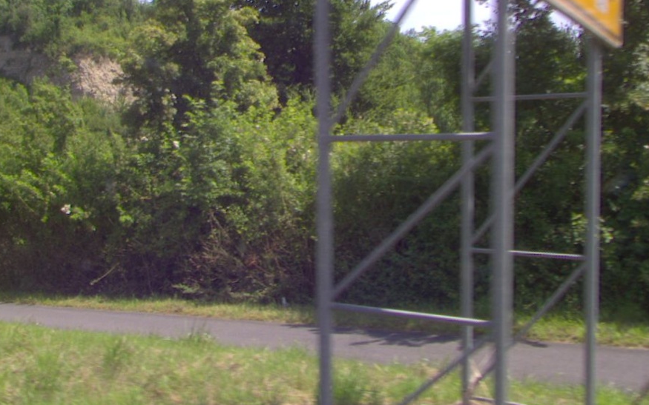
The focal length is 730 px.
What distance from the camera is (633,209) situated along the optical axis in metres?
10.5

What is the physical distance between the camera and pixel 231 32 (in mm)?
15972

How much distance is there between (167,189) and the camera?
1413cm

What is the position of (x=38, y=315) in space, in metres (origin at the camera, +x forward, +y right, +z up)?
(12.84, -5.24, -2.01)

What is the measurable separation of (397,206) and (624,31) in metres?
7.11

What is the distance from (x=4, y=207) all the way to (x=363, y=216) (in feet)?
31.7

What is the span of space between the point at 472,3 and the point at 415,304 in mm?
6902

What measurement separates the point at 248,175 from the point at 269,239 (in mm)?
1551

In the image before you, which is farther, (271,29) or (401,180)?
(271,29)

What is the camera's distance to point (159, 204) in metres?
14.9

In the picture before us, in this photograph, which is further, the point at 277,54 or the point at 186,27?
the point at 277,54

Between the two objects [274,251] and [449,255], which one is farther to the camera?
[274,251]

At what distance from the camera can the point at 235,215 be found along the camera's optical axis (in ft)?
46.9

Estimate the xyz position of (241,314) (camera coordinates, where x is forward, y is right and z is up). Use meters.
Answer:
(11.80, -1.36, -1.75)

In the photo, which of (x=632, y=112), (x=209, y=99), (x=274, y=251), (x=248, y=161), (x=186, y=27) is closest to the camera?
(x=632, y=112)

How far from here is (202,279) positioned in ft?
44.4

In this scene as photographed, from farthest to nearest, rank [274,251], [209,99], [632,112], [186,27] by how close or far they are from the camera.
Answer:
[209,99], [186,27], [274,251], [632,112]

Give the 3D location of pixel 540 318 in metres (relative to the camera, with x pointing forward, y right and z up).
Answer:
(9.96, 2.73, -1.43)

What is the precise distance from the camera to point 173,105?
15.3m

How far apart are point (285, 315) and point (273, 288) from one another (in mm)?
1097

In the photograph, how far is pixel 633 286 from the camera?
406 inches

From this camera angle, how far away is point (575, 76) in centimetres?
1134

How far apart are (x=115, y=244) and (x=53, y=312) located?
2.31 m
